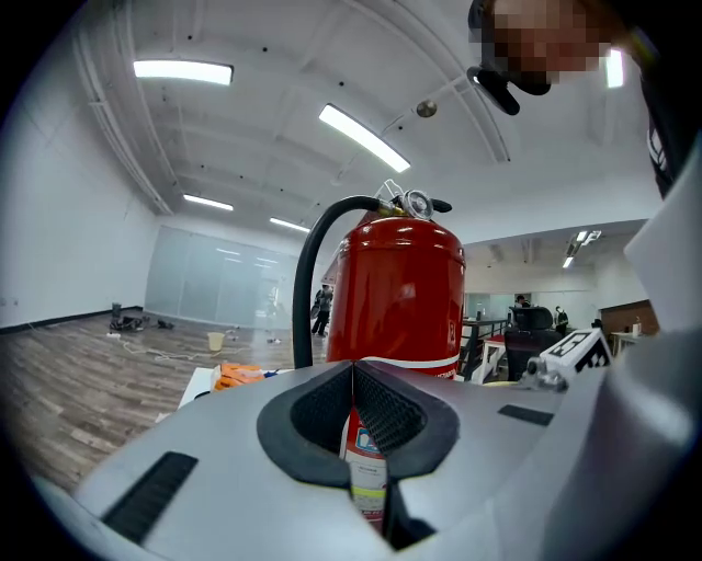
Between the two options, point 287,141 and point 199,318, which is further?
point 199,318

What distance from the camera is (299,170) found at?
3.127 m

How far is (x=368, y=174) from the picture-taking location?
3.087 m

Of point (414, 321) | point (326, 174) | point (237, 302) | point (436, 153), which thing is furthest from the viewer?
point (237, 302)

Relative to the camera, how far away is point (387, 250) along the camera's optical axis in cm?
12.0

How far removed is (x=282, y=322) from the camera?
468.5cm

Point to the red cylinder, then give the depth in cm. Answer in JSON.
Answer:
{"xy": [402, 290], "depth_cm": 11.3}

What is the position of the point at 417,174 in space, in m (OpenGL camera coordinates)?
(1.270, 2.057, -2.799)

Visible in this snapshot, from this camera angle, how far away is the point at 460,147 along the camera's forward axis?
76.80 inches

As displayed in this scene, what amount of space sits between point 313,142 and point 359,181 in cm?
125.3

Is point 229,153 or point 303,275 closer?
point 303,275

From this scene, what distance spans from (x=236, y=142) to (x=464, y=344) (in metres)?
5.366

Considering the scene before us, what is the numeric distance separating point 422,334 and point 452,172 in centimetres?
356.1

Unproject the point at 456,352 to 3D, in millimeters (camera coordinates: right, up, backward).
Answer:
(83, -58, -113)

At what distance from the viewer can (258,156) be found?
8.799 ft

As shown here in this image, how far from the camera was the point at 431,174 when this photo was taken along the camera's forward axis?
2703mm

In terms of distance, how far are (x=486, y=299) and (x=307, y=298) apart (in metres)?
5.528

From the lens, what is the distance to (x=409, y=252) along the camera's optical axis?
0.380ft
